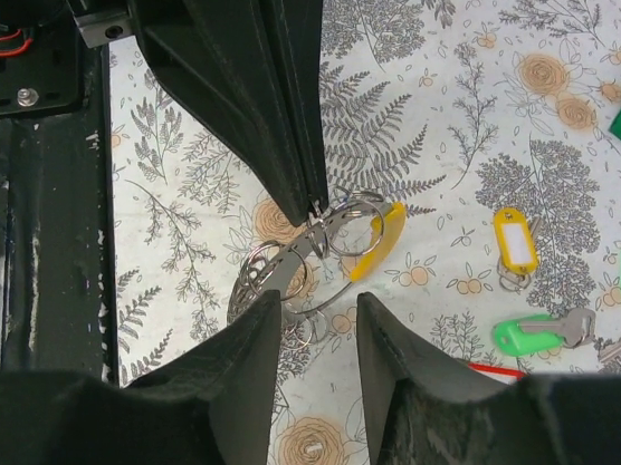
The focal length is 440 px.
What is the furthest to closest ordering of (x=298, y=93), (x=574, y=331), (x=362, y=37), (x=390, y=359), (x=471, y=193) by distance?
1. (x=362, y=37)
2. (x=471, y=193)
3. (x=574, y=331)
4. (x=298, y=93)
5. (x=390, y=359)

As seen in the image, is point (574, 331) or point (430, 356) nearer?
point (430, 356)

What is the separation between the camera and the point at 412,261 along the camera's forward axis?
0.940ft

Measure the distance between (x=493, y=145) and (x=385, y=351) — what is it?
26.8 cm

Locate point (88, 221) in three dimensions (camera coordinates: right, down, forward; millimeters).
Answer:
(-149, -7, 296)

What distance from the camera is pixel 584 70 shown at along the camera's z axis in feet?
1.118

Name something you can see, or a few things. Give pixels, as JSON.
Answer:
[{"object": "keyring", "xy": [294, 268]}]

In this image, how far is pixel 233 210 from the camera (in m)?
0.299

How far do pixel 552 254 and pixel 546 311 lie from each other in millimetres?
40

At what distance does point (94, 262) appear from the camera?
0.286m

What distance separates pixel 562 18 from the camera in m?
0.359

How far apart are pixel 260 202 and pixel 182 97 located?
0.144 m

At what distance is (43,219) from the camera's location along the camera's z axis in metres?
0.296

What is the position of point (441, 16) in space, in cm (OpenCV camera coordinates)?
(10.7, -17.7, 35.9)

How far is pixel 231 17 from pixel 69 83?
27.0cm

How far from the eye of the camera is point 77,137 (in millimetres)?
318

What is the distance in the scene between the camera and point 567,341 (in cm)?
26.5

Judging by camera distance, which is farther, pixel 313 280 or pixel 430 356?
pixel 313 280
